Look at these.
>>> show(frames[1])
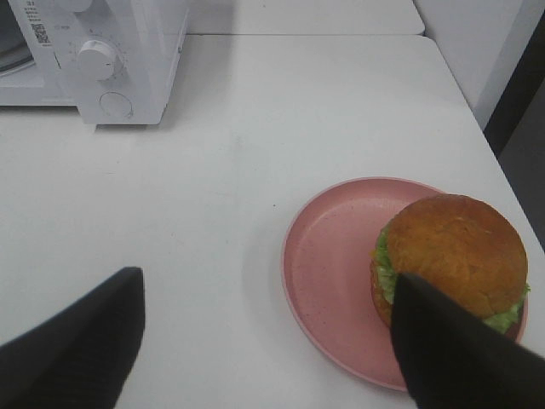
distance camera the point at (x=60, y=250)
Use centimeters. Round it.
41cm, roughly.
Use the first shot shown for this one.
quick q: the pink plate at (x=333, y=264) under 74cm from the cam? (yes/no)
Yes.
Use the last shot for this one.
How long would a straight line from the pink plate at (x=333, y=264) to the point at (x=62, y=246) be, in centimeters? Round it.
I'd say 26cm.
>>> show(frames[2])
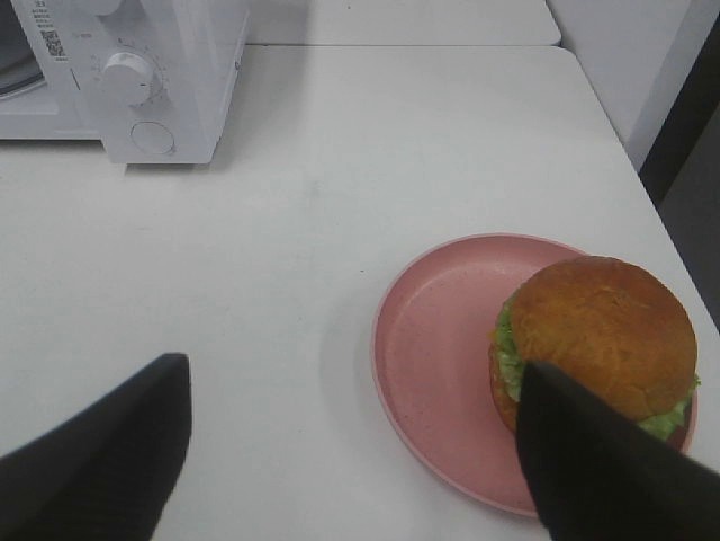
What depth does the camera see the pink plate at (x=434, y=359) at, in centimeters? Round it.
The depth is 39cm.
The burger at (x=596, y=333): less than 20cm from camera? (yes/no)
No.
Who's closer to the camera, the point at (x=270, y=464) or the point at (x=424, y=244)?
The point at (x=270, y=464) is the nearer one.
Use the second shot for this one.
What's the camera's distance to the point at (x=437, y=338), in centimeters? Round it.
Looks like 40cm.
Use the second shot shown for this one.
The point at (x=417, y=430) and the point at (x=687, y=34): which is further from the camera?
Probably the point at (x=687, y=34).
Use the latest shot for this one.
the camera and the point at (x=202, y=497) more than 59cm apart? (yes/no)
No.
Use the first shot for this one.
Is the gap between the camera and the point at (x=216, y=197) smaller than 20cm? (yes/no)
No.
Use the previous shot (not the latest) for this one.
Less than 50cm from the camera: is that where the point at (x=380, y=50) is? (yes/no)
No.
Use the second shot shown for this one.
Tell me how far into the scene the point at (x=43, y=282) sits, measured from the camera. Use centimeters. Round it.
Its depth is about 44cm.
